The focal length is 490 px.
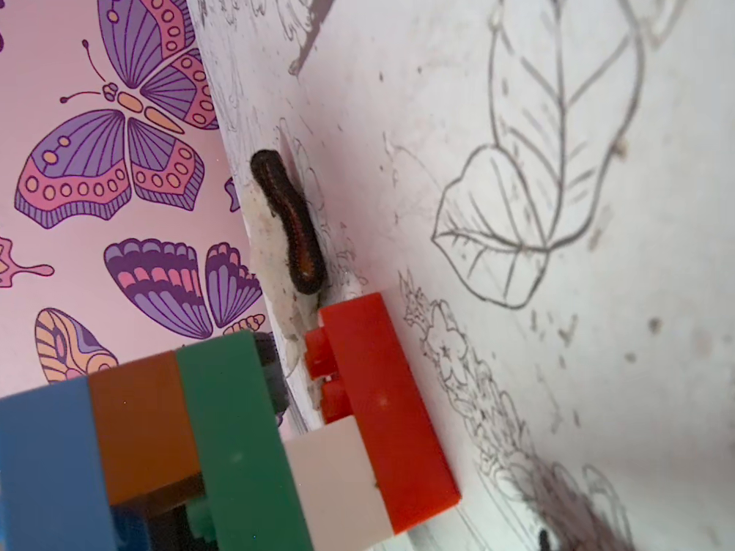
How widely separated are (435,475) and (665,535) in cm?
8.0

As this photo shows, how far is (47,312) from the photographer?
63.5cm

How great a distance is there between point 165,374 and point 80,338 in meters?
0.581

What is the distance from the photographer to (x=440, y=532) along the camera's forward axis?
0.517ft

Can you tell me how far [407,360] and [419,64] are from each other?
8.0 centimetres

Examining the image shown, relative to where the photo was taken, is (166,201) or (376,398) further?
(166,201)

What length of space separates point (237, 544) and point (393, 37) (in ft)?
0.363

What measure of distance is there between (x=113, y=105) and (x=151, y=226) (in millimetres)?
123

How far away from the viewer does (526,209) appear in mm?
71

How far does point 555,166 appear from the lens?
6.3 centimetres

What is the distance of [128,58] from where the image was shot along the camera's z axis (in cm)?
59.2

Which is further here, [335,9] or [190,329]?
[190,329]

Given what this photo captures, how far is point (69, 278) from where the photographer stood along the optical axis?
24.88 inches

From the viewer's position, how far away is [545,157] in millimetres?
64

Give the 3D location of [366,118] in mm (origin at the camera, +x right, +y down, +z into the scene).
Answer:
(1, -36, 128)

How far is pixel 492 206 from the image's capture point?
0.080 m

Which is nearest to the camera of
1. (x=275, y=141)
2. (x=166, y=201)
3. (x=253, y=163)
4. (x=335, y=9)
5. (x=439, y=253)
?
(x=439, y=253)

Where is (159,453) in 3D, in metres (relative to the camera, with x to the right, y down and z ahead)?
(-0.048, 0.040, 0.131)

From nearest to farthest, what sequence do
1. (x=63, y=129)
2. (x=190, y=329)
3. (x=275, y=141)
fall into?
(x=275, y=141)
(x=63, y=129)
(x=190, y=329)

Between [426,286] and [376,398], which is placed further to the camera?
[376,398]

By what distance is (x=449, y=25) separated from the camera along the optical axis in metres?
0.080

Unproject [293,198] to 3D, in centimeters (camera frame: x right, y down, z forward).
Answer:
(-2.9, -3.1, 23.1)

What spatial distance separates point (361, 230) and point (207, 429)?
67 mm
